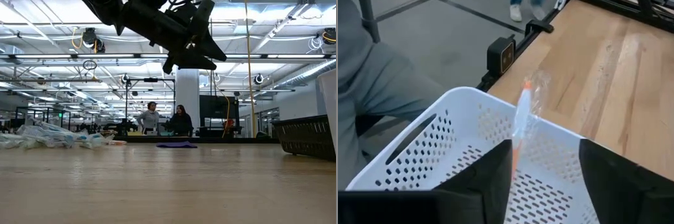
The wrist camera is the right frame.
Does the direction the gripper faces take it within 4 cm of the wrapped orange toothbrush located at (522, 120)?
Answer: Yes
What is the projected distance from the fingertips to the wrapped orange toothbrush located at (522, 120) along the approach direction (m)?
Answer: 0.093
